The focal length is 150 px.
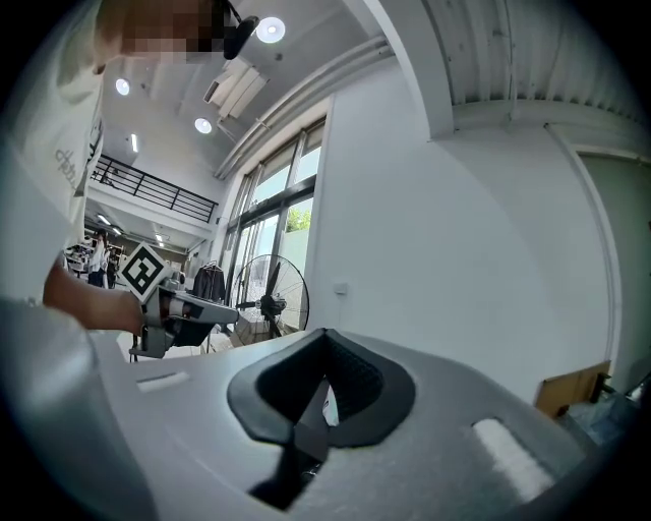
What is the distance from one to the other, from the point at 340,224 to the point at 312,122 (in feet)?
8.99

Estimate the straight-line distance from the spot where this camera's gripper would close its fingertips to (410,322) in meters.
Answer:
0.87

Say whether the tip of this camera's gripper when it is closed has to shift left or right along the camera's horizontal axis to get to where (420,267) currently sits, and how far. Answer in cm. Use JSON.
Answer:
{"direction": "right", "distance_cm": 54.2}

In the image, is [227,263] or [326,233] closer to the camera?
[326,233]

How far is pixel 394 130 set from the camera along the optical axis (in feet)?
3.56

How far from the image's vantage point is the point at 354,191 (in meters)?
1.20

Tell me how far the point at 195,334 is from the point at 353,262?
976mm

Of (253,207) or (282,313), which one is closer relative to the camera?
(282,313)

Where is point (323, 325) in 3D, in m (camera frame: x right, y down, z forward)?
(-0.023, 0.518, 1.088)

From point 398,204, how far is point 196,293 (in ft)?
11.92

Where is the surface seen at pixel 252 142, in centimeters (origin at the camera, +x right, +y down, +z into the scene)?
(-186.1, -282.6, 313.1)

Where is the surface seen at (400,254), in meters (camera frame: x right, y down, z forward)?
(0.447, -0.005, 0.888)

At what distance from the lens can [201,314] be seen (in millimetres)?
173

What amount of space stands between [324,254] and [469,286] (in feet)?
3.24

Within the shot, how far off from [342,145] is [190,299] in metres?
1.79

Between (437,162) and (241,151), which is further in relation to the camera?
(241,151)

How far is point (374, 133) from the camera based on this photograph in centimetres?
120.2

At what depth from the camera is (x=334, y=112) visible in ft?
5.65

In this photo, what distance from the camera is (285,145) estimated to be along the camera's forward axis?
2971mm

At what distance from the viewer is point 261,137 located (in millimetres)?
3009

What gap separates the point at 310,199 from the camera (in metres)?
1.97

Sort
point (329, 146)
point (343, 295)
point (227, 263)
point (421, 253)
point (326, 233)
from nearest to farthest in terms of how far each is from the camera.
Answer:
point (421, 253), point (343, 295), point (326, 233), point (329, 146), point (227, 263)

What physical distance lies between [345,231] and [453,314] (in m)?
0.89

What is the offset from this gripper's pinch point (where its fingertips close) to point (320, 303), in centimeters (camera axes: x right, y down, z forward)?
(-4.0, 31.7, 104.5)

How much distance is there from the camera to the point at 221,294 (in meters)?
2.80

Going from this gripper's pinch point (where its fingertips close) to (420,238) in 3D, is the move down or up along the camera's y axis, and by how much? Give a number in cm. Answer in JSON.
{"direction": "up", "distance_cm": 15.5}

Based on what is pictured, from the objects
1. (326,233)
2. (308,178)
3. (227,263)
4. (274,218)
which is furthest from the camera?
(227,263)
